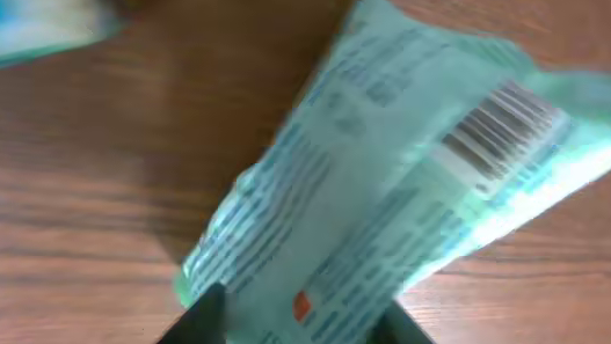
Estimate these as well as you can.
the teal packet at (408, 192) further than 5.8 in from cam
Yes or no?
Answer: no
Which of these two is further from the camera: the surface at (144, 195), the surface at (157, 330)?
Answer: the surface at (157, 330)
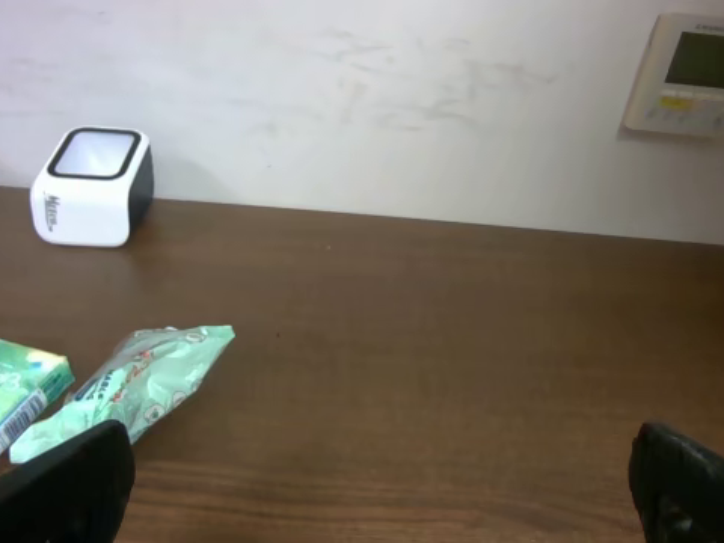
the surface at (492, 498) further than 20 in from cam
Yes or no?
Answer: no
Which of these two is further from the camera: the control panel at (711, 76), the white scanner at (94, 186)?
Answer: the control panel
